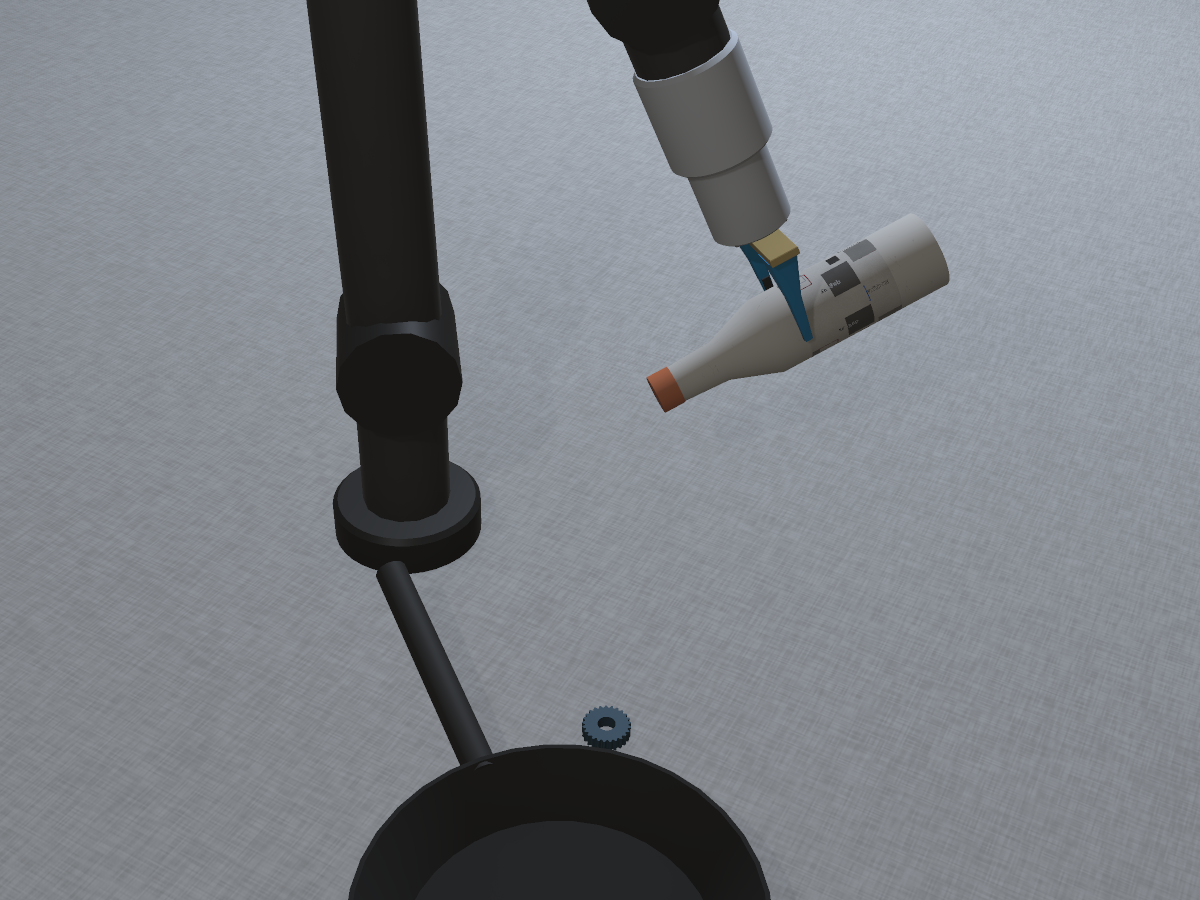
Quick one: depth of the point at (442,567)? roughly 110.4 cm
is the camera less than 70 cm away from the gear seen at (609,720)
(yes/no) no
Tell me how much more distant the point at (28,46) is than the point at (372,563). roughly 82.2 cm
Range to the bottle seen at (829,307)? roughly 104.4 cm
